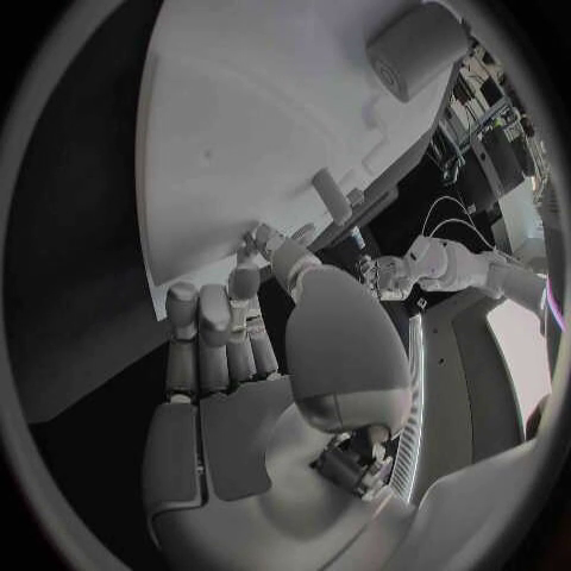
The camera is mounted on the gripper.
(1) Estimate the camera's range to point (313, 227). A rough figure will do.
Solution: Roughly 261 mm from the viewpoint.
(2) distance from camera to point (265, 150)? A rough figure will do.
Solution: About 70 mm from the camera.
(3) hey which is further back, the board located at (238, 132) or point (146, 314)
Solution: Point (146, 314) lies farther out.
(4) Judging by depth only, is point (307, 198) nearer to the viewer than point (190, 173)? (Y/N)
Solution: N
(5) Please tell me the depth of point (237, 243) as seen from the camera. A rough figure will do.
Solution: Approximately 141 mm.
